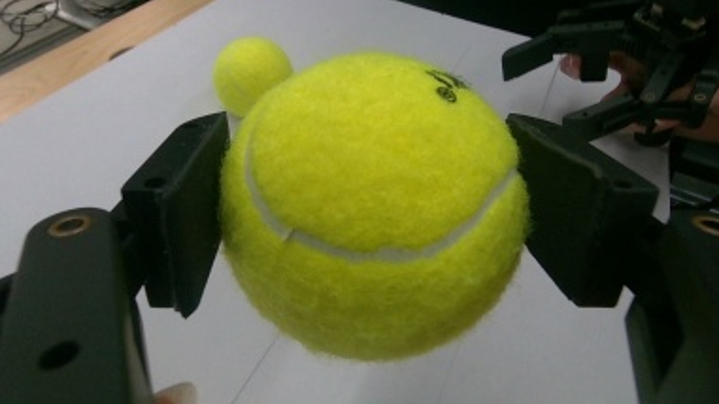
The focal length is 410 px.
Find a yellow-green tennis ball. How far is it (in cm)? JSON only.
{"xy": [374, 206], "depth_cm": 5.9}
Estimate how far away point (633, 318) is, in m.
0.073
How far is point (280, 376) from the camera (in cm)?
21.7
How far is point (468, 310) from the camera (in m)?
0.067
